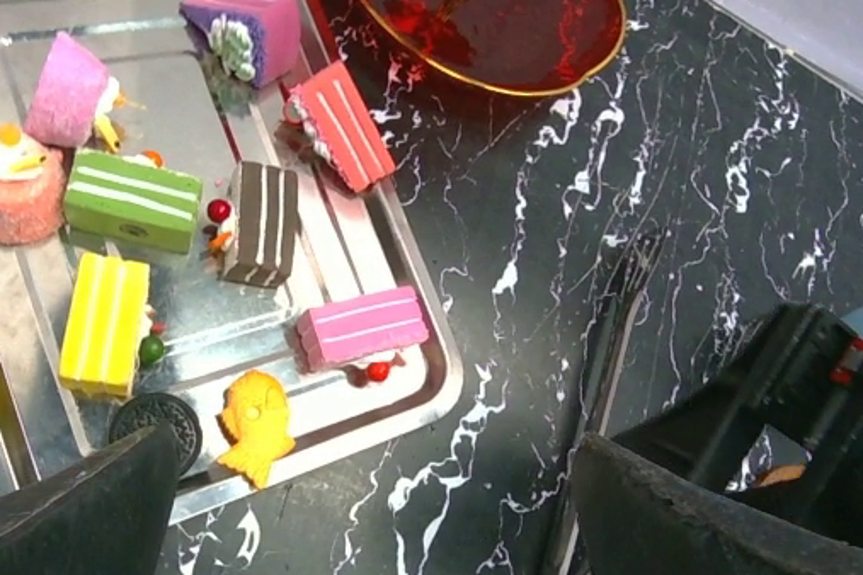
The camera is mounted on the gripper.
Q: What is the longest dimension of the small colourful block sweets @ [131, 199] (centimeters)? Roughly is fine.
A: Around 6 centimeters
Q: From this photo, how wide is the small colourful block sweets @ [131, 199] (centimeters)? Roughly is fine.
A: Around 4 centimeters
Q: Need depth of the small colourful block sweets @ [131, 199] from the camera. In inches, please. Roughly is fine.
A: Around 13 inches
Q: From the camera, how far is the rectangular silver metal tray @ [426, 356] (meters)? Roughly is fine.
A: Around 0.41 meters
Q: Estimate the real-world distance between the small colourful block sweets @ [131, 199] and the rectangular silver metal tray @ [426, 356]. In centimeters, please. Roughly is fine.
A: Around 19 centimeters
